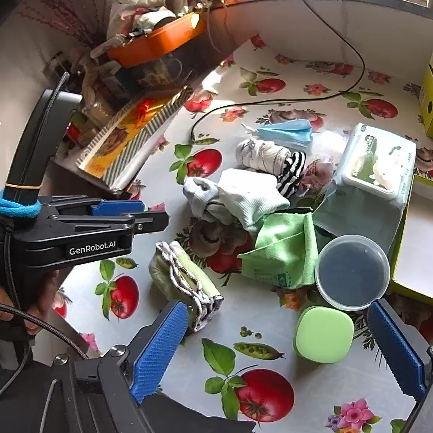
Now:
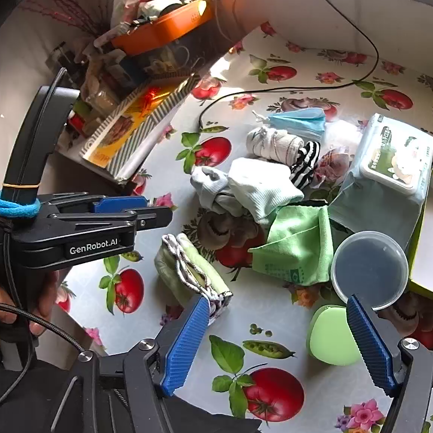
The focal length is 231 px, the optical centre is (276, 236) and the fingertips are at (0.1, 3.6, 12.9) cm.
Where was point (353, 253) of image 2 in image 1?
[336, 257]
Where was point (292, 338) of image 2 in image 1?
[281, 339]
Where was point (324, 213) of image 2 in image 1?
[309, 219]
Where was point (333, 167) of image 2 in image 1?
[317, 176]
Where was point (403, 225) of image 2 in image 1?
[384, 229]
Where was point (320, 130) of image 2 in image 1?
[306, 140]
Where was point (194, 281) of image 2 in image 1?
[186, 286]
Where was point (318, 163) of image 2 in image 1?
[303, 172]
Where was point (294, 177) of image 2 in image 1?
[280, 186]
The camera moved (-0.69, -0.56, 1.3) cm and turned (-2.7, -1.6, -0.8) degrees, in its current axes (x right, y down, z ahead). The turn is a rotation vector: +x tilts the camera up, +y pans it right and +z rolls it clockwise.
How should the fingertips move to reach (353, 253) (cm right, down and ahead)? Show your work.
Match in image 1: (336, 257)
Lens distortion: too large to triangulate
Depth by eye ≈ 19.3 cm
Right of the camera ≈ 6.8 cm
Down from the camera ≈ 1.5 cm
Offset = (right, down, depth) - fingertips = (6.8, 1.5, 19.3) - (0.1, 3.6, 12.9) = (6.7, -2.1, 6.4) cm
Between the fingers? no
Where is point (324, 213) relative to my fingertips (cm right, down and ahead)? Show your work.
Match in image 1: (309, 219)
Lens distortion: small
Corrected for the turn = (309, 219) rotated by (2.7, 1.6, 0.8) degrees = (316, 208)
Disparity in x = 316 - 324 = -8 px, too small to triangulate
Depth by eye ≈ 23.2 cm
Right of the camera ≈ 5.0 cm
Down from the camera ≈ -2.4 cm
Offset = (right, down, depth) - fingertips = (5.0, -2.4, 23.2) - (0.1, 3.6, 12.9) = (4.9, -6.0, 10.3) cm
Between the fingers? no
